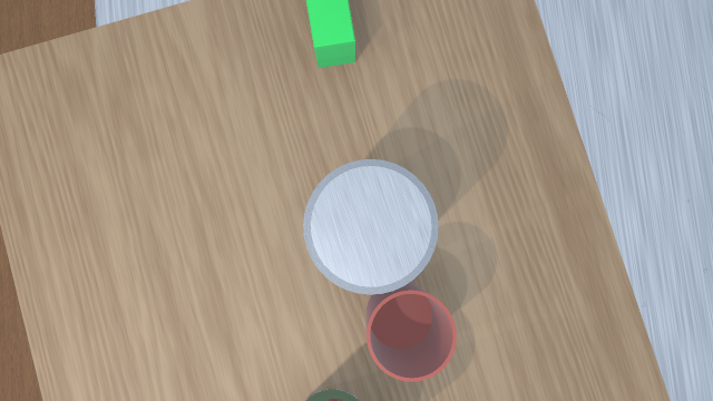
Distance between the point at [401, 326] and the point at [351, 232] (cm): 14
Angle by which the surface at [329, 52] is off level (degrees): 90
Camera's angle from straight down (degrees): 4
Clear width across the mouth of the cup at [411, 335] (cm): 5
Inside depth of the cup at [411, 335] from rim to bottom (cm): 7
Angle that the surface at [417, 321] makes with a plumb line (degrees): 90
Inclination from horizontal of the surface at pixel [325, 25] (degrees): 0
